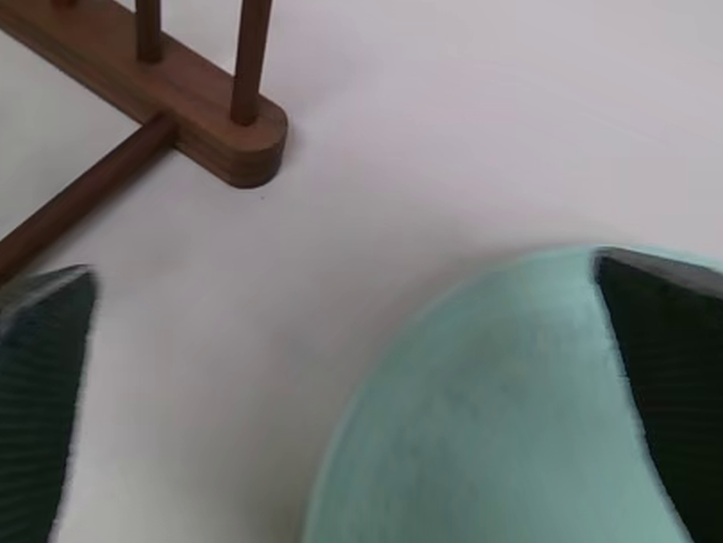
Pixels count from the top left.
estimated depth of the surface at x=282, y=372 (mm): 194
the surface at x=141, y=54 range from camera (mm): 216
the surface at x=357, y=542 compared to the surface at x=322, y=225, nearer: surface at x=357, y=542
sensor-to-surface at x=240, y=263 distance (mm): 209
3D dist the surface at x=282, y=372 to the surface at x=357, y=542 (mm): 48
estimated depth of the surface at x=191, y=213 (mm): 215
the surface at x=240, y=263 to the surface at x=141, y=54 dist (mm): 75
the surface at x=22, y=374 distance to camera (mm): 71
